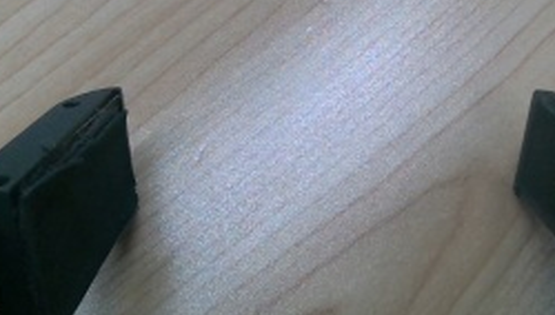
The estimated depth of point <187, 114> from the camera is 11 centimeters.
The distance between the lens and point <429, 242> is 10 centimeters.
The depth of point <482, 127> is 11 centimeters.
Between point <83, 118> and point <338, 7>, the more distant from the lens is point <338, 7>.
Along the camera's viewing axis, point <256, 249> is 10 centimeters out.
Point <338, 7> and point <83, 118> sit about 7 centimeters from each other.
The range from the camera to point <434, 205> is 10 centimeters.
